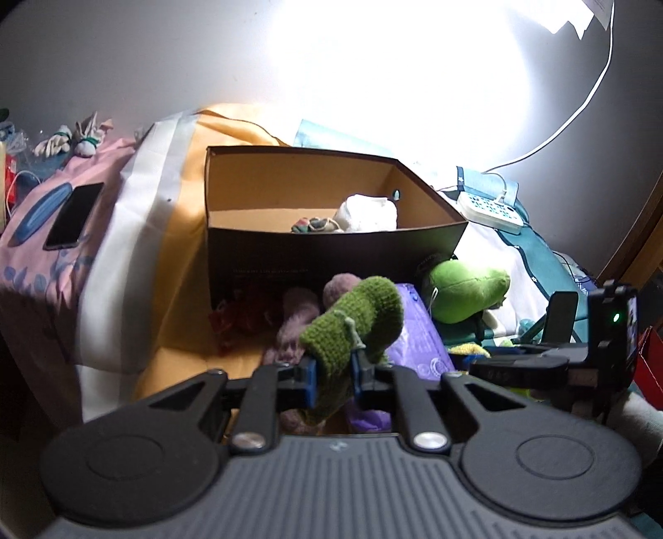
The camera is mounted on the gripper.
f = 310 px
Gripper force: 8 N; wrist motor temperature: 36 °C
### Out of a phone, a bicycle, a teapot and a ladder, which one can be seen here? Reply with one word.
Phone

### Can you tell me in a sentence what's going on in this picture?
A black gripper holds a fuzzy green item in front of an open box with a few small things inside, on a surface covered with cloths and clutter.

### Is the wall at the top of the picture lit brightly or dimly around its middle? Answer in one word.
Brightly

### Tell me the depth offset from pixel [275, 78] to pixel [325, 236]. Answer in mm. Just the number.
-284

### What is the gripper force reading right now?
8 N

